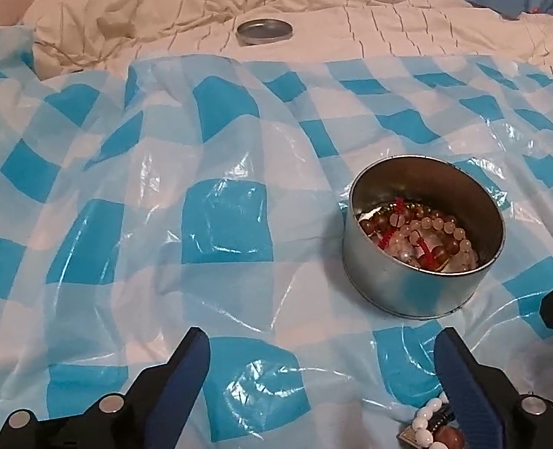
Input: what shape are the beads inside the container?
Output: round, like little balls
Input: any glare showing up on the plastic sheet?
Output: Yes, there are small bright reflections along its wrinkles.
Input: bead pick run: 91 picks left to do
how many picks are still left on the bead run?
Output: There are 91 picks left.
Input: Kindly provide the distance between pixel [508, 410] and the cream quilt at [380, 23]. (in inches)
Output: 28.2 inches.
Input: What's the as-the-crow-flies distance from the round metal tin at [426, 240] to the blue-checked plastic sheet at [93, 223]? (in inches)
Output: 8.6 inches.
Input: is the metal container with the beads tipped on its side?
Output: no, it's upright
